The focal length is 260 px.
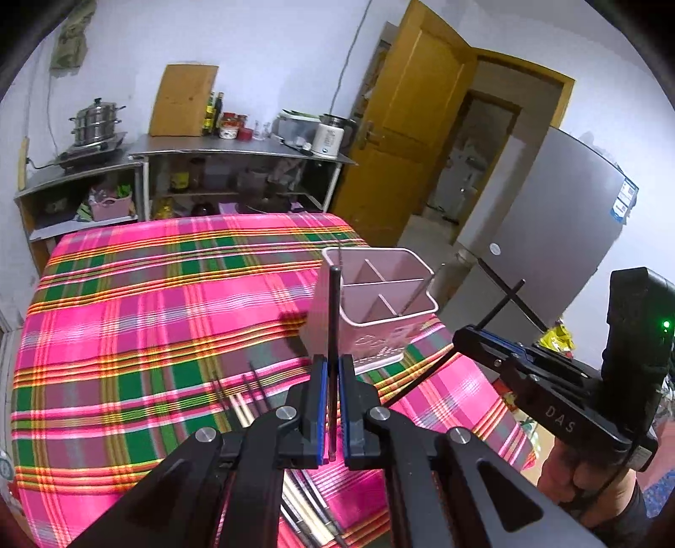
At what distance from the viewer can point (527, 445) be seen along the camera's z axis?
0.313 metres

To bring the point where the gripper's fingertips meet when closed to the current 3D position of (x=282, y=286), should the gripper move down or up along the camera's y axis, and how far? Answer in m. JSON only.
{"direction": "up", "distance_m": 0.050}

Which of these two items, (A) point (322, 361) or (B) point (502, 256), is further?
(B) point (502, 256)

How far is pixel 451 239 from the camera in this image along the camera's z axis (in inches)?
122.13

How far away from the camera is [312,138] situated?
51.22 inches

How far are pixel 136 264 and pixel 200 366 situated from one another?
0.810ft

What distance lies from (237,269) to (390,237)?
1.956 meters

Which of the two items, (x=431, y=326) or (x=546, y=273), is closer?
(x=431, y=326)

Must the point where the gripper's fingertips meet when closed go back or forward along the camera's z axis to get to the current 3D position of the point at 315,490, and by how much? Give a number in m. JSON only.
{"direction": "forward", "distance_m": 0.085}

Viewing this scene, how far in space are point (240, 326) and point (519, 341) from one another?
1.169 m

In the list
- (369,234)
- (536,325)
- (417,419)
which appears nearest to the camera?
(417,419)

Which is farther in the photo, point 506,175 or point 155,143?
point 506,175

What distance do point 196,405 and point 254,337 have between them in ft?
0.416

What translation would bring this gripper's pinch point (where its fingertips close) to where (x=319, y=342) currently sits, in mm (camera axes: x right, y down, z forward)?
(-20, 27, 201)

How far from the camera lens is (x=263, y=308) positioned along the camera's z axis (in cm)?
38.4

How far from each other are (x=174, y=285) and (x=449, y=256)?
278.4 centimetres

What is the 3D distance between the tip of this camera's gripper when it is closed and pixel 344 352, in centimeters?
17.0

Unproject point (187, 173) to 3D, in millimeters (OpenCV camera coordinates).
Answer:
(-832, -691, 1180)

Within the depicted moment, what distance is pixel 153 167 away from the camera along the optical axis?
100.7cm

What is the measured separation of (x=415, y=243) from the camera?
2571mm

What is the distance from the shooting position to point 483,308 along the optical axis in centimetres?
110.6

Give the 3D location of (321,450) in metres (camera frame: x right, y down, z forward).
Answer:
(-0.004, 0.046, 0.068)

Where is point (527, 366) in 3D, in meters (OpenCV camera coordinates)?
(0.114, 0.042, 0.117)

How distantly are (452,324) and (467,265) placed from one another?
1621mm

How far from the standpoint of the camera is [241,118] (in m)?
1.199

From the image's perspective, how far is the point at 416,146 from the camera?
62.20 inches

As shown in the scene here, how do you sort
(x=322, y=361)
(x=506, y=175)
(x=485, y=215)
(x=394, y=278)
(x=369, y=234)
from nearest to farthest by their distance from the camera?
(x=322, y=361) < (x=394, y=278) < (x=369, y=234) < (x=506, y=175) < (x=485, y=215)
